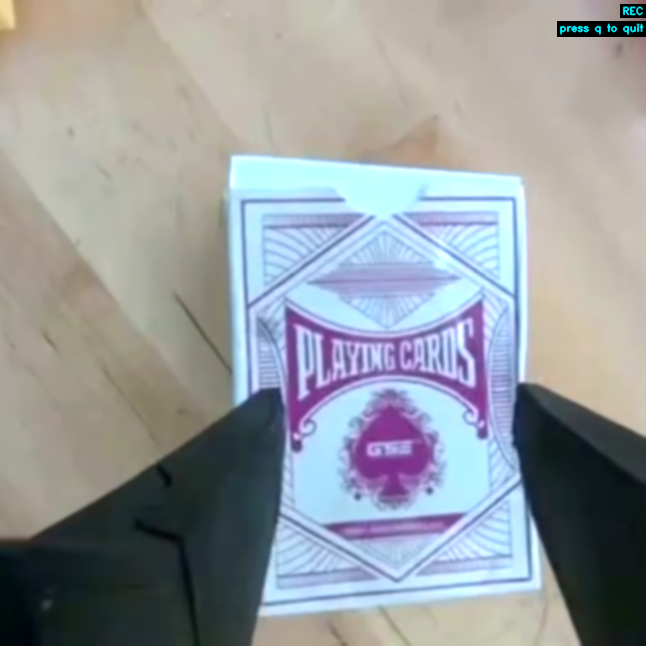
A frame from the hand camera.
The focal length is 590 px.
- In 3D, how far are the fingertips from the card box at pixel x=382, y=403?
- 0.018m
